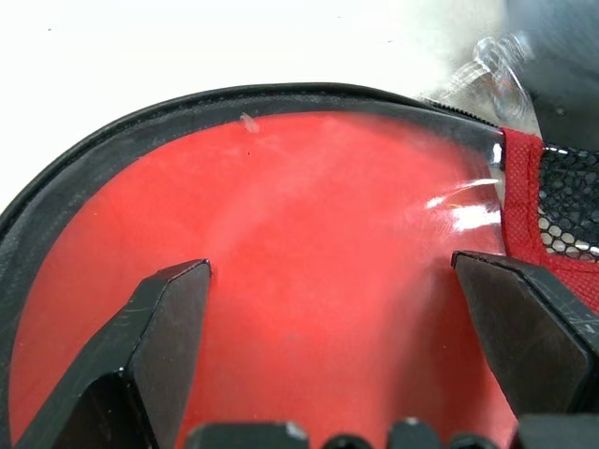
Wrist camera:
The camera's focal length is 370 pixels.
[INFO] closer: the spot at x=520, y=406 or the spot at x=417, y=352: spot at x=520, y=406
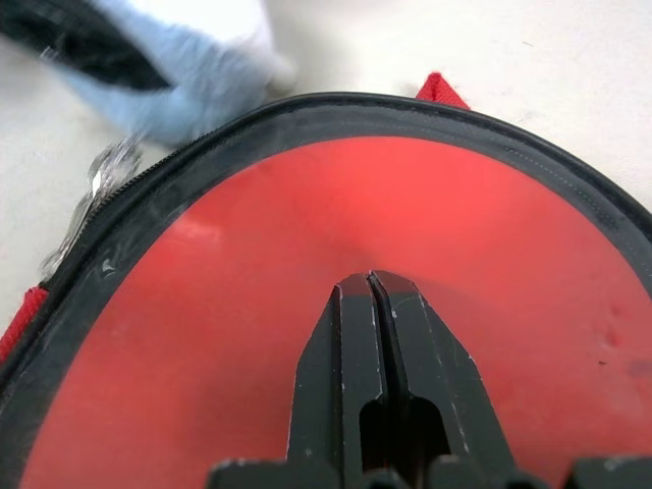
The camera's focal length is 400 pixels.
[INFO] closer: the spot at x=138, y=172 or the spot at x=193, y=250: spot at x=193, y=250
